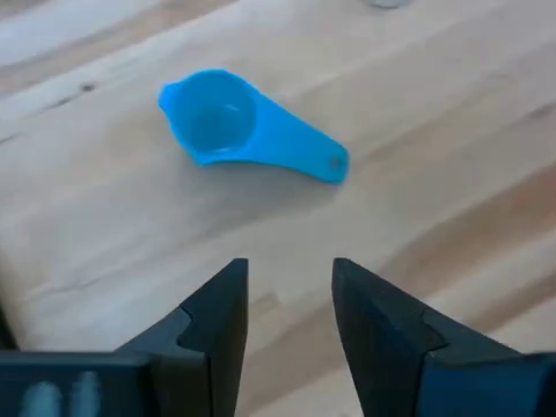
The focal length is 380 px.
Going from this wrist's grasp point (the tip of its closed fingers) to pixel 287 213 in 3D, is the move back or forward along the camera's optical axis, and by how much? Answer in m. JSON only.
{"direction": "forward", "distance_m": 0.166}

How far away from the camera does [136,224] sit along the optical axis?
0.863 feet

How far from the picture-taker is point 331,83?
29.2 centimetres

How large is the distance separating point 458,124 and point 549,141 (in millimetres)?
77

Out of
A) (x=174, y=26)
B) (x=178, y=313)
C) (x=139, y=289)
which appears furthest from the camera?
(x=174, y=26)

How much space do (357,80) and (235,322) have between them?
257 mm

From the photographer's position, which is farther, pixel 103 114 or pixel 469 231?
pixel 469 231

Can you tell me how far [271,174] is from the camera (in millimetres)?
278

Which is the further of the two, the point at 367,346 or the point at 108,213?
the point at 108,213

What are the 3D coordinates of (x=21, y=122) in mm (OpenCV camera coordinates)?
(-186, -63, 262)

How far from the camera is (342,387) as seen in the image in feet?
0.871

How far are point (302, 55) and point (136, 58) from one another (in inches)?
4.99

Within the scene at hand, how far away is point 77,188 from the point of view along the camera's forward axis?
26.1 cm

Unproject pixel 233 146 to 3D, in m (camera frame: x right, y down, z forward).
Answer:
(-0.031, -0.042, 0.255)

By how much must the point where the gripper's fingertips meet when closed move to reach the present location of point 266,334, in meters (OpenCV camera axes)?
(-0.013, 0.069, 0.154)

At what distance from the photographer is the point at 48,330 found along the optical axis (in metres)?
0.248

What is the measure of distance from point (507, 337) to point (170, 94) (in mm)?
297

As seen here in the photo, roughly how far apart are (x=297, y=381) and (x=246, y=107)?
19.5 cm

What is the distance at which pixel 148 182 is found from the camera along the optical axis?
26.7 centimetres

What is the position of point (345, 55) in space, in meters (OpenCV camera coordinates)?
(0.053, -0.120, 0.296)

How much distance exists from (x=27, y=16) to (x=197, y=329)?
317 mm

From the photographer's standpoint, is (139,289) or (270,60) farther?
(270,60)

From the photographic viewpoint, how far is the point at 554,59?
1.035 feet

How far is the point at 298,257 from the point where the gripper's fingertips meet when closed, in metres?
0.164

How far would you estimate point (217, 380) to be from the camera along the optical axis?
0.064 meters

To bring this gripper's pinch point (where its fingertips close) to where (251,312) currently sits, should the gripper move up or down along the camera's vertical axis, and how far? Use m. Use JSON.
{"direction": "down", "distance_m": 0.053}

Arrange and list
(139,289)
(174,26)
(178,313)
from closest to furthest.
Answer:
(178,313)
(139,289)
(174,26)
